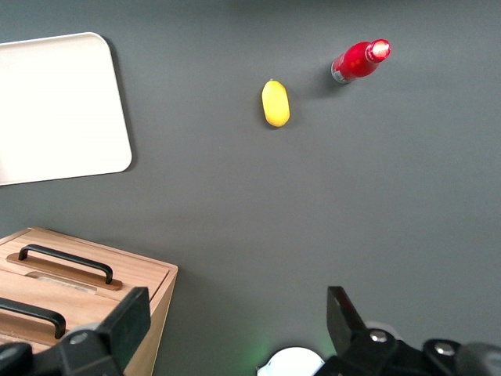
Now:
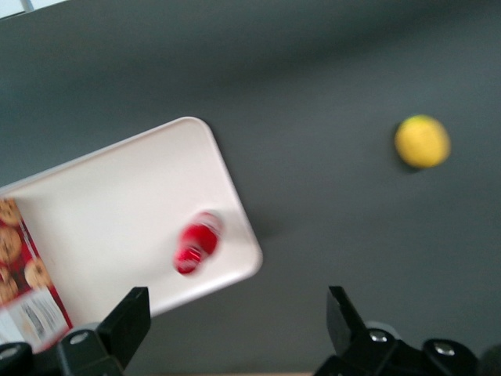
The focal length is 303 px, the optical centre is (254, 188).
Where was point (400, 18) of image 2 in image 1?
out of view
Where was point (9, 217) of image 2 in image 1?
out of view
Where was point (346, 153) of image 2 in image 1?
[222, 100]
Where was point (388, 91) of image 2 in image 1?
[270, 56]
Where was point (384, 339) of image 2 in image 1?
on the gripper
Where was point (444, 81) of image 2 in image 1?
[322, 60]
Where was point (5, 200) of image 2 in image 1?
out of view
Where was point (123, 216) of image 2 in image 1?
[34, 105]
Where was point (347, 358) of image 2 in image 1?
on the gripper
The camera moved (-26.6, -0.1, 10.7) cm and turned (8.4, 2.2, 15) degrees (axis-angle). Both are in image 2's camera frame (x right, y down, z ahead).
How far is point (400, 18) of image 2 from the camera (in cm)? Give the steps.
Same point in image 1: out of view, so can't triangulate
Estimated depth ~ 48.5 cm
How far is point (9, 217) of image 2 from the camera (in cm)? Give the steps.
Same point in image 1: out of view, so can't triangulate
Estimated depth ~ 44.6 cm
